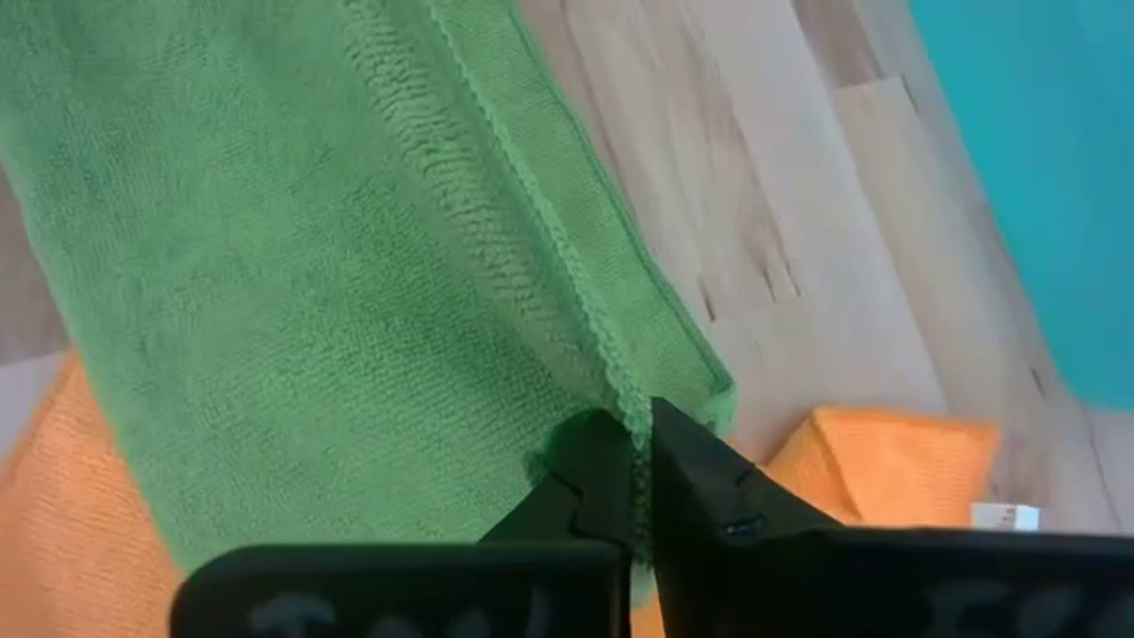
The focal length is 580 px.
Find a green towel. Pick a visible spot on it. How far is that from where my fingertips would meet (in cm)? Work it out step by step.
Where the fingertips would meet: pixel (623, 422), depth ≈ 10.9 cm
Green towel: pixel (360, 286), depth ≈ 17.8 cm
Forward = object depth − fingertip depth = 17.8 − 10.9 = 6.9 cm
Right of the fingertips ≈ -7.5 cm
Down from the fingertips ≈ -3.0 cm
Total distance = √(forward² + right² + down²) = √(6.9² + (-7.5)² + (-3.0)²) = 10.6 cm
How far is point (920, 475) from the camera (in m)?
0.206
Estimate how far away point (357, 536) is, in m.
0.169
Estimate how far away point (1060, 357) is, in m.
0.229
